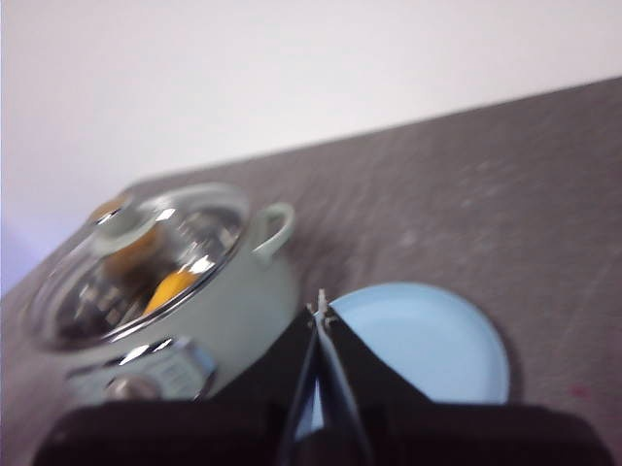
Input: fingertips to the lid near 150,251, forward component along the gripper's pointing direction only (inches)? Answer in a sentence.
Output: The lid near 150,251 lies ahead of the gripper tips, along the gripper axis, by 13.7 in.
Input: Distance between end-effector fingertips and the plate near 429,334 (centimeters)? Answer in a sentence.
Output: From the end effector fingertips to the plate near 429,334 it is 28.5 cm.
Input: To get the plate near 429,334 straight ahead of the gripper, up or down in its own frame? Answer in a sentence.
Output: To aim directly at the plate near 429,334, the end effector must shift, in its own frame, down.
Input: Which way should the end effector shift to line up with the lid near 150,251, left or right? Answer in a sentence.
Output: Relative to the end effector, the lid near 150,251 falls on the left.
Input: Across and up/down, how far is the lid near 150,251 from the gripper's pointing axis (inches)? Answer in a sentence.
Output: To line the gripper up with the lid near 150,251 in its own frame, it should move 7.6 in to the left and 5.2 in down.
